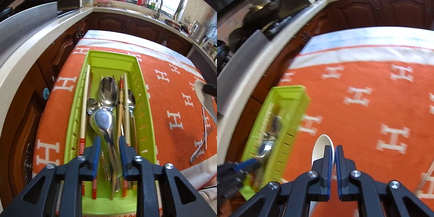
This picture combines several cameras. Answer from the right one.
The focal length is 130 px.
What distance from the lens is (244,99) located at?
351 millimetres

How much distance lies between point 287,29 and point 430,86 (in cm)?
58.8

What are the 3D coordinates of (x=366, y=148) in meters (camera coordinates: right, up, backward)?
(0.069, -0.066, -0.197)

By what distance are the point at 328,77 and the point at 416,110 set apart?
0.733 feet

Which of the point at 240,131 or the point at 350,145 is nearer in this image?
the point at 350,145

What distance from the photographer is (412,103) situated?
19.4 cm

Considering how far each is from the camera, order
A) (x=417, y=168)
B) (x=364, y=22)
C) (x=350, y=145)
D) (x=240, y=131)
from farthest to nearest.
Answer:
1. (x=364, y=22)
2. (x=240, y=131)
3. (x=350, y=145)
4. (x=417, y=168)

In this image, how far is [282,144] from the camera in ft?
0.761

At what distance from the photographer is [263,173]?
0.792ft

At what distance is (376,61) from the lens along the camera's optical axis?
0.282m

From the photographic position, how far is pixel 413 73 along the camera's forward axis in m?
0.221

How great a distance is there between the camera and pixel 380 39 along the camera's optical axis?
32.5 cm

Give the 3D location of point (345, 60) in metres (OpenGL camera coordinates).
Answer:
(0.055, 0.134, -0.330)

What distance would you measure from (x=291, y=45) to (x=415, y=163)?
1.970 ft

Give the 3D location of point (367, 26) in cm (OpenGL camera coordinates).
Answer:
(30.0, 61.2, -75.4)

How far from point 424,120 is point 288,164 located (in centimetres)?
28.3

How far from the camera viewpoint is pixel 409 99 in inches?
7.92

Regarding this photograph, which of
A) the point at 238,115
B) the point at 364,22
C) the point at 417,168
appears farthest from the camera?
the point at 364,22

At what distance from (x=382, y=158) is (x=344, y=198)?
0.461 ft

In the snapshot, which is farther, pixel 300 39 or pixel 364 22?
pixel 364 22

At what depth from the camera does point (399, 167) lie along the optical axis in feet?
0.514

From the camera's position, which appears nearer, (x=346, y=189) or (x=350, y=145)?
(x=346, y=189)

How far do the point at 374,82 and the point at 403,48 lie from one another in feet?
0.486
